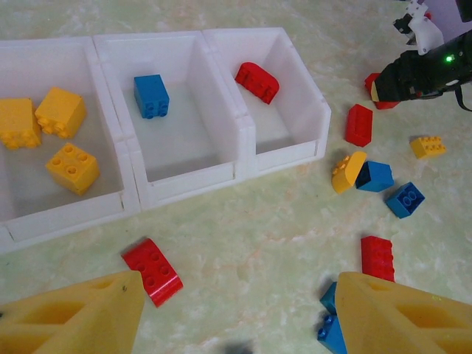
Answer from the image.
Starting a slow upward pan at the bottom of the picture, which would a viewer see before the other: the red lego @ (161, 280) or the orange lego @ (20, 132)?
the red lego

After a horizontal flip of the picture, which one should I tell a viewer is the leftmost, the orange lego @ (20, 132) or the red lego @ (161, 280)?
the red lego

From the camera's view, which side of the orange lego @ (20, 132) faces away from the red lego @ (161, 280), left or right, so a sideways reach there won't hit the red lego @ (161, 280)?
left

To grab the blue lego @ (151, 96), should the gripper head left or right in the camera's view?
left

